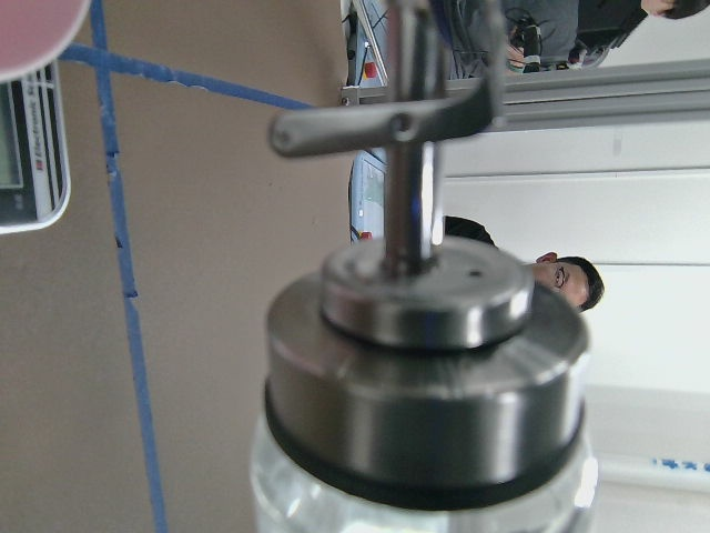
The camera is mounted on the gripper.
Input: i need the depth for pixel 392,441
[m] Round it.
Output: 0.15
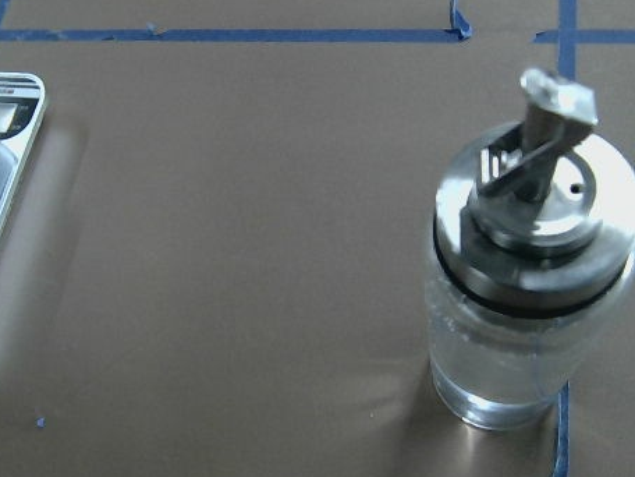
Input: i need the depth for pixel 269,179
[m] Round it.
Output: 0.38
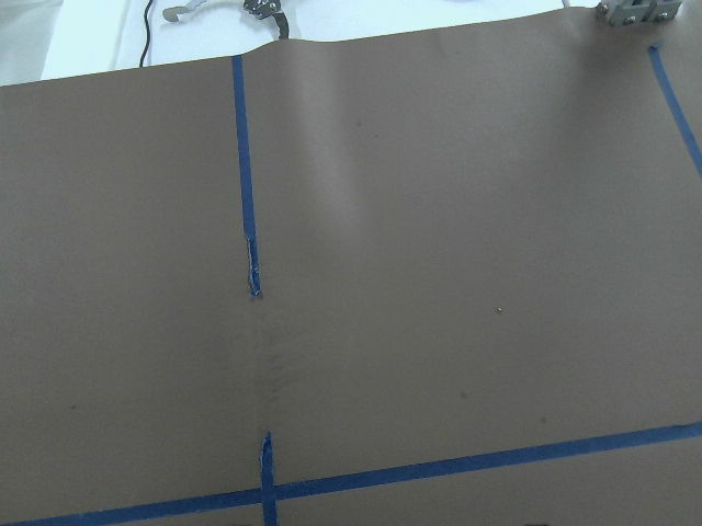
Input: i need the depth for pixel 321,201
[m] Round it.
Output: 0.45
